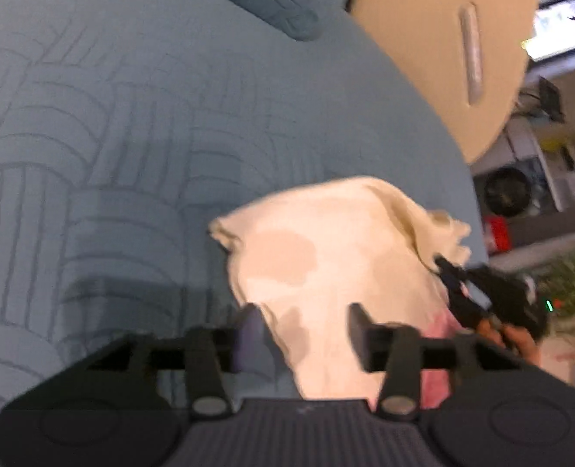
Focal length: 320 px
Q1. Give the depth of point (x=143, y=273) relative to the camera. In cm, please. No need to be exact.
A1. 17 cm

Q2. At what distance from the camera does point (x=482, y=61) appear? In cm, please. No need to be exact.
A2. 75 cm

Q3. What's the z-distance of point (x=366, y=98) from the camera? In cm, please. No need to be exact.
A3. 47 cm

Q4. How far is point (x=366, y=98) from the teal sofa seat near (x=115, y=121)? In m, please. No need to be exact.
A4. 0.40 m

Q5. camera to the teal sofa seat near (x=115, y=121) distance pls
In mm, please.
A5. 185 mm

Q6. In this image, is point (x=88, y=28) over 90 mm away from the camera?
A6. Yes

